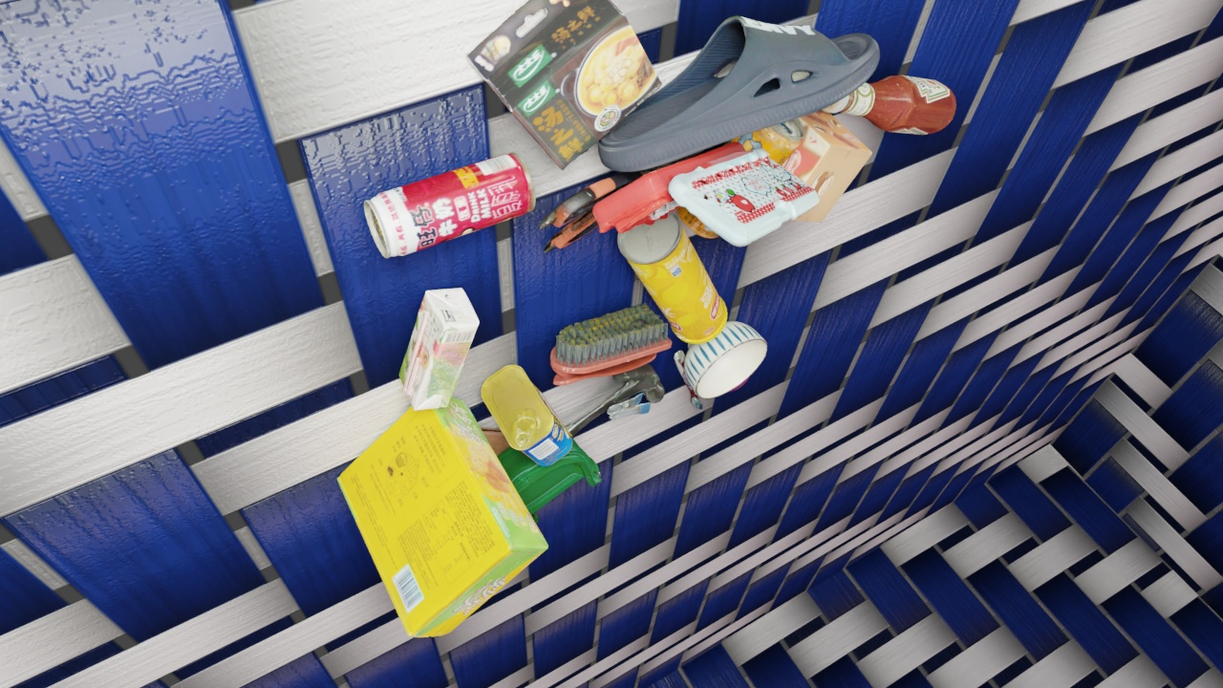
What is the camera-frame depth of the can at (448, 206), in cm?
72.9
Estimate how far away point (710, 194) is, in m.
0.727
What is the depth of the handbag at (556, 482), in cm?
110.2
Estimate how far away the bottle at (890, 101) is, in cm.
95.7
